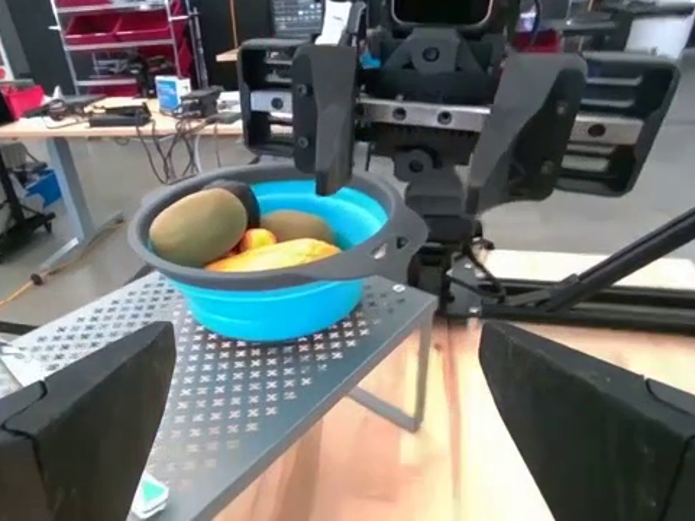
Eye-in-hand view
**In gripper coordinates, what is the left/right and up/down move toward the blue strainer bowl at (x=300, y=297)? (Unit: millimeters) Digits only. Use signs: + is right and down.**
(-4, 61)

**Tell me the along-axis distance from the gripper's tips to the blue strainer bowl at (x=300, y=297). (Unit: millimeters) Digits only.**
167

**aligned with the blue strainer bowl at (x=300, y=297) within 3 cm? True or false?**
false

